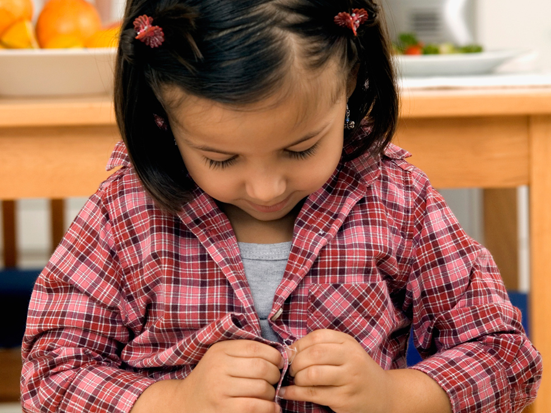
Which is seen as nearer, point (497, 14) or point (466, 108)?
point (466, 108)

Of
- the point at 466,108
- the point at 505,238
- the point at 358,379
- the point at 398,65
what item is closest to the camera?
the point at 358,379

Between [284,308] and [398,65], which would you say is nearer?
[284,308]

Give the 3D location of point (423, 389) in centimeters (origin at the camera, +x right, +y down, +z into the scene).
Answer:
(16, 20, 74)

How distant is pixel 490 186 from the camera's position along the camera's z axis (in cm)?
96

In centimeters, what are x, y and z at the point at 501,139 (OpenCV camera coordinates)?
(31, -9, 94)

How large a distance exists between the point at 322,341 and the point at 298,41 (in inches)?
11.7

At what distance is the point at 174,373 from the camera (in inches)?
30.9

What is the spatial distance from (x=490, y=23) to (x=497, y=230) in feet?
4.37

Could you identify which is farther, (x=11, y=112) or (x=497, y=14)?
(x=497, y=14)

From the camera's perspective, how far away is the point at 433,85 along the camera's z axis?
996 mm

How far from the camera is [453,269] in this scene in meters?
0.78

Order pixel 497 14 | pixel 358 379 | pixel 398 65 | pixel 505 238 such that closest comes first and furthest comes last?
pixel 358 379 < pixel 398 65 < pixel 505 238 < pixel 497 14

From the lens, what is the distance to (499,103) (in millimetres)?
900

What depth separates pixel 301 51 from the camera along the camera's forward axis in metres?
0.62

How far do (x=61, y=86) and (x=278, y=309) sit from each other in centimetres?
55

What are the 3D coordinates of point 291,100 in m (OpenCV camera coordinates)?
(0.01, -0.10, 0.62)

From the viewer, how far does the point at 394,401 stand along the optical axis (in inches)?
28.3

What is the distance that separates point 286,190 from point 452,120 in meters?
0.36

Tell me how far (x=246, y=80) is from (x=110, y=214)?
0.92 feet

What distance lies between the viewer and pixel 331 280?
76cm

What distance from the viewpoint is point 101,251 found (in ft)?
2.56

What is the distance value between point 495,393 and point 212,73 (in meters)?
0.48
